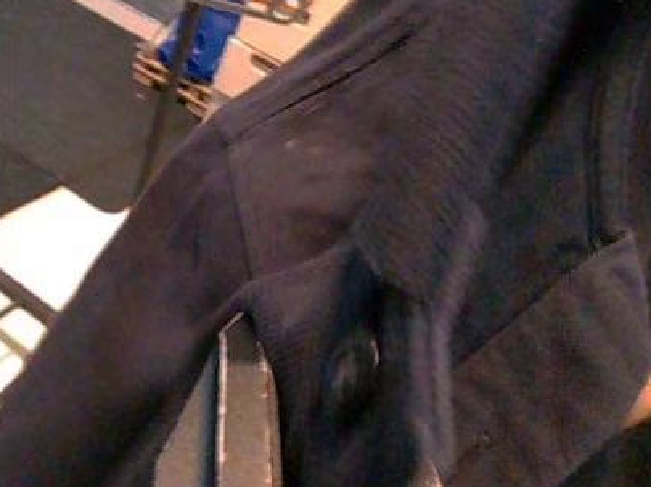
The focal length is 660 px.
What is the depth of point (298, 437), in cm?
7.9
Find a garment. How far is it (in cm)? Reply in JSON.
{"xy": [436, 208], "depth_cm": 7.6}
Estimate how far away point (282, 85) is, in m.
0.13
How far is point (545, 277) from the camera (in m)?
0.10
